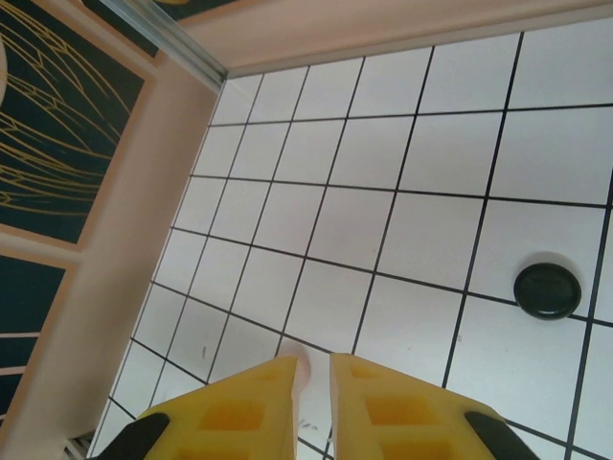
For the surface at (182, 107) versus the surface at (272, 402), closer to the camera is the surface at (272, 402).
In camera coordinates, the surface at (397, 130) has a depth of 469 millimetres.
Seen from the camera, the surface at (485, 301) lies at a depth of 357 millimetres.
The camera sees the surface at (215, 156) at a depth of 663 millimetres.
From the lens, the surface at (544, 92) is about 384 millimetres away.
The surface at (566, 27) is at a depth of 391 millimetres.
The 3D distance between the surface at (566, 27) and the surface at (272, 402) comes to 493 millimetres.
As the crow flies, the surface at (215, 156) to the surface at (182, 107) is 151 millimetres.
